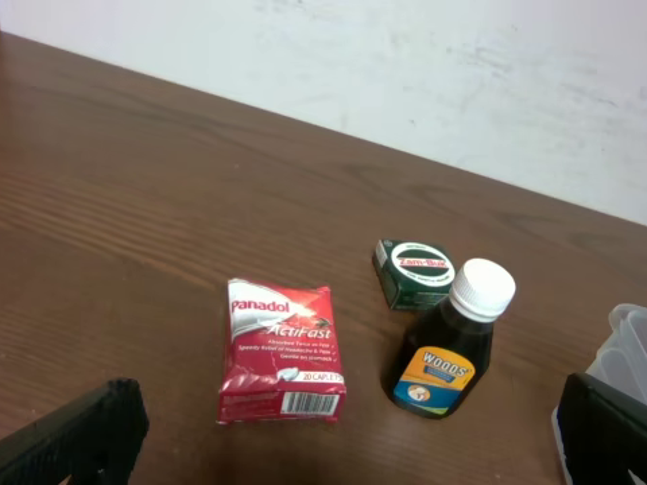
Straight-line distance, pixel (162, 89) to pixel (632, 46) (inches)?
They're about 23 in apart.
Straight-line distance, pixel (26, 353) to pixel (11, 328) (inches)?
They're about 1 in apart.
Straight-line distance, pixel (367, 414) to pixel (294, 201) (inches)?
They're about 9 in apart.
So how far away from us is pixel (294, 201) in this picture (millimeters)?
Its depth is about 451 mm.
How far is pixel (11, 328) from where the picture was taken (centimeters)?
That's 27 cm.
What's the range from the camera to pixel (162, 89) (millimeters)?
I'd say 605 mm.
